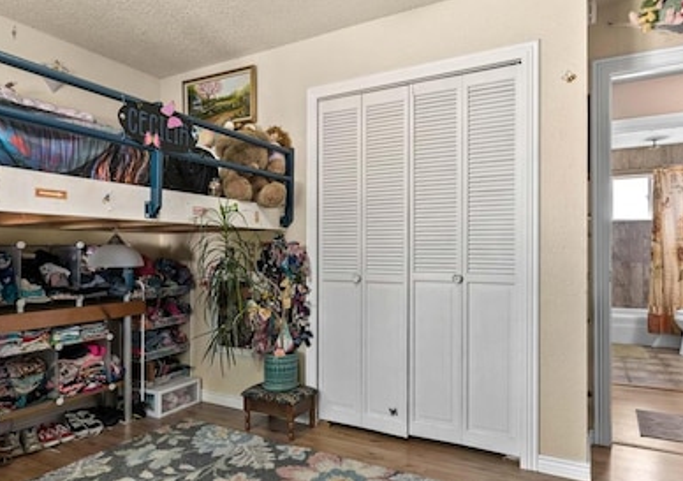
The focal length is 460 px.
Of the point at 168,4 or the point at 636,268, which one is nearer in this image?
the point at 168,4

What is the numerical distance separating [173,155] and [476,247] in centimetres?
158

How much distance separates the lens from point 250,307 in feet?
9.11

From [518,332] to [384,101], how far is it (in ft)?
4.92

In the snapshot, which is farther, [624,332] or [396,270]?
[624,332]

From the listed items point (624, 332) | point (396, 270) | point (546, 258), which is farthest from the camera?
point (624, 332)

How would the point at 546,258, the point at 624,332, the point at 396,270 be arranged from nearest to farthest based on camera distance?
1. the point at 546,258
2. the point at 396,270
3. the point at 624,332

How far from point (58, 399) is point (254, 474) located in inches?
52.7

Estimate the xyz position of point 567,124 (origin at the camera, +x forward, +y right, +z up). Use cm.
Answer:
(224, 110, 56)

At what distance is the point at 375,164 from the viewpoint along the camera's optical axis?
2.76 metres

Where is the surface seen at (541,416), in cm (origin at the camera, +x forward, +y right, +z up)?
(222, 100, -88)

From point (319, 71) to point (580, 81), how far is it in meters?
1.55

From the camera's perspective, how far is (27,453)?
8.15 feet

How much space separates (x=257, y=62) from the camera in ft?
10.8

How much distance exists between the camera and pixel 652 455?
7.60 feet

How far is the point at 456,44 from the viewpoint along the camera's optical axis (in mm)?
2561

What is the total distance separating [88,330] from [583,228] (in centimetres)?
284

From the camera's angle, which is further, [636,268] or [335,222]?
[636,268]

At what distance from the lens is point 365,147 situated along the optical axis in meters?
2.80

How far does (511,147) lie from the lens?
237cm

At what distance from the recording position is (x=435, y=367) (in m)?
2.51

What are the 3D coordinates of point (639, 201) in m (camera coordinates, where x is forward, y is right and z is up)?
(5.45, 3.59, 0.45)

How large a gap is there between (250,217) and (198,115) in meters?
1.26
